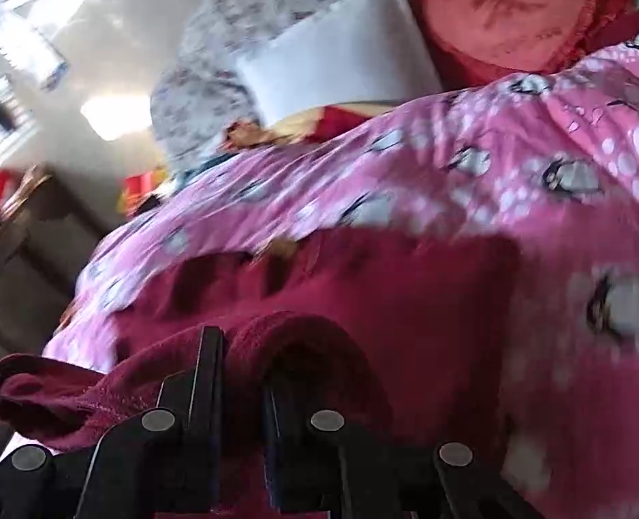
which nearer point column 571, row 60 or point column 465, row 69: point column 571, row 60
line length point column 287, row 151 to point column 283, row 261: 28.8 centimetres
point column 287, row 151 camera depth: 60.5 centimetres
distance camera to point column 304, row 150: 60.2 centimetres
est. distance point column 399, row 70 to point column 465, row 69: 12.5 centimetres
